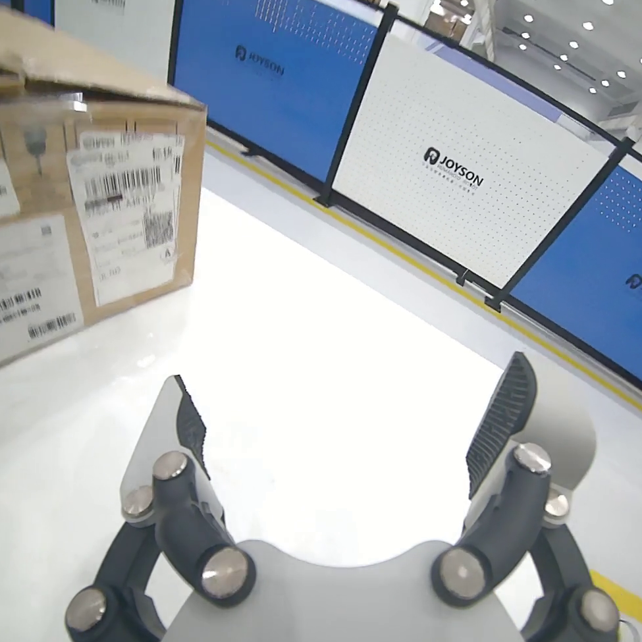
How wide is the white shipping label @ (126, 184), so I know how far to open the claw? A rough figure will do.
roughly 0.07 m
